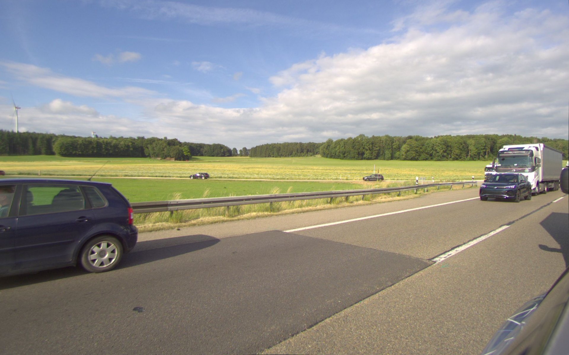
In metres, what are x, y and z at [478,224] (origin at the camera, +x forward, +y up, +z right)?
(8.84, -1.46, 5.93)

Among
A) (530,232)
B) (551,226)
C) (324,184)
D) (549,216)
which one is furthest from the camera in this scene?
(324,184)

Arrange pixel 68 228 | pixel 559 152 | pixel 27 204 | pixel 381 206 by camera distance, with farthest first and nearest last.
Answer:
pixel 559 152
pixel 381 206
pixel 27 204
pixel 68 228

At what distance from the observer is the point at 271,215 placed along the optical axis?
35.7 ft

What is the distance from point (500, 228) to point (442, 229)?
5.60 feet

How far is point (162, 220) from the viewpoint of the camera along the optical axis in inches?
349

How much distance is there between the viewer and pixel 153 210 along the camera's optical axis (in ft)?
27.8

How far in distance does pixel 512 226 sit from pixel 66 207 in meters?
10.8

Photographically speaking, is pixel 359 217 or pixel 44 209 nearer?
pixel 44 209

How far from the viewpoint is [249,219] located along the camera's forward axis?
1022cm

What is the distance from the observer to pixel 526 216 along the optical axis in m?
10.5

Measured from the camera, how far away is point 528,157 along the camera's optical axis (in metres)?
23.2

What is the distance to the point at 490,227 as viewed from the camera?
8303mm

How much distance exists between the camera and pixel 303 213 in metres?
11.7

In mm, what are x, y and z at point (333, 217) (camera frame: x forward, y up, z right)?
(10363, -1488, 1868)

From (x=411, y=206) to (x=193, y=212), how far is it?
33.1ft

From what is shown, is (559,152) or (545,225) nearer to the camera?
(545,225)

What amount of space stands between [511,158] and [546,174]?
3.00m

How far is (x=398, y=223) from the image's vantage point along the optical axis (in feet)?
29.9

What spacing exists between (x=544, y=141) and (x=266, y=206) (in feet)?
80.1

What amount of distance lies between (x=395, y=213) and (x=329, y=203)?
330 cm

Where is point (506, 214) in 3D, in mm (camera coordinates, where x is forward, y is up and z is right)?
(11239, -1475, 8612)
